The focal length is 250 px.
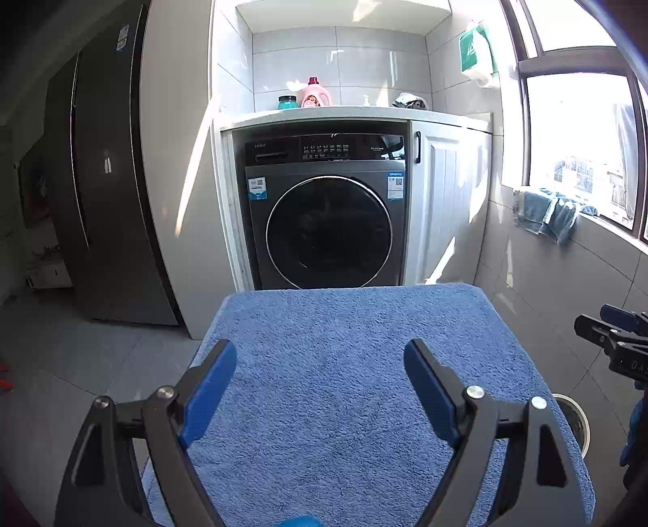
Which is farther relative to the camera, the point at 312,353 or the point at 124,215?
the point at 124,215

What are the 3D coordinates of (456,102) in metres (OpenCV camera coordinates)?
(0.730, -0.918, 0.956)

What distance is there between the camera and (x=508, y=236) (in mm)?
802

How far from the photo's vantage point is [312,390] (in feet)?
1.055

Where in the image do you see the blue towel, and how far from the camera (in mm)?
(365, 324), 443 mm

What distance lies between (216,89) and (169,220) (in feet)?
1.738

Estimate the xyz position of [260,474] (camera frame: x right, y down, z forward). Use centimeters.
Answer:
(-6.8, 22.7, 20.7)

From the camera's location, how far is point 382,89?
1185 millimetres

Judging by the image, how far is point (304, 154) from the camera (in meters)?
0.804

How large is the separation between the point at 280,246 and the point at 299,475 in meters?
0.814

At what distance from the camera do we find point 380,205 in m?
0.869

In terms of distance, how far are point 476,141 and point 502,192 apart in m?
0.242

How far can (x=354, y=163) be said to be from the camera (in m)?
0.814

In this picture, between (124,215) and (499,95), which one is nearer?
(499,95)

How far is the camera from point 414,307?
47.4cm

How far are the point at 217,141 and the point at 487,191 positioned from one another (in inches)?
44.15

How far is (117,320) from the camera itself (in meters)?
1.150

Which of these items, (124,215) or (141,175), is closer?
(141,175)
